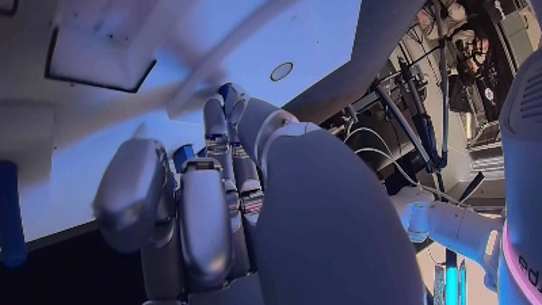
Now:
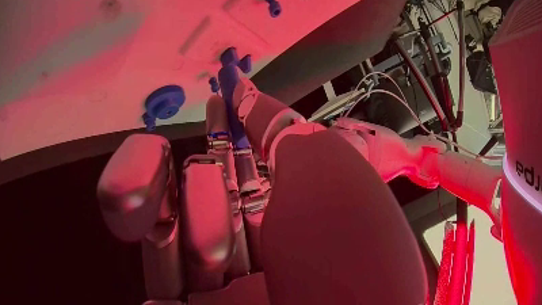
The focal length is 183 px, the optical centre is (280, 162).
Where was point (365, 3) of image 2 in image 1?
[350, 64]
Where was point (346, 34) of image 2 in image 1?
[326, 94]
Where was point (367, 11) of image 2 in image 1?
[352, 69]
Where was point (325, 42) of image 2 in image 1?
[304, 106]
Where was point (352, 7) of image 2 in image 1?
[335, 71]
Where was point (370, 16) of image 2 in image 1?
[354, 74]
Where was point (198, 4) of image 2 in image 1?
[125, 119]
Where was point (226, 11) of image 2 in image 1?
[168, 115]
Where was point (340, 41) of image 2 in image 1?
[320, 101]
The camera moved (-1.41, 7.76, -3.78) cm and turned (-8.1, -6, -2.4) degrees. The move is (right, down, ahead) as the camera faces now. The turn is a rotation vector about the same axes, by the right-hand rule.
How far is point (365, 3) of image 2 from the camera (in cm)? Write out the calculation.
In image 1: (350, 64)
Lens distortion: too large to triangulate
Depth by eye ≈ 25.6 cm
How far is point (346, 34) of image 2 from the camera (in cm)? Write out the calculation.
In image 1: (326, 94)
Lens distortion: too large to triangulate
Depth by eye ≈ 34.8 cm
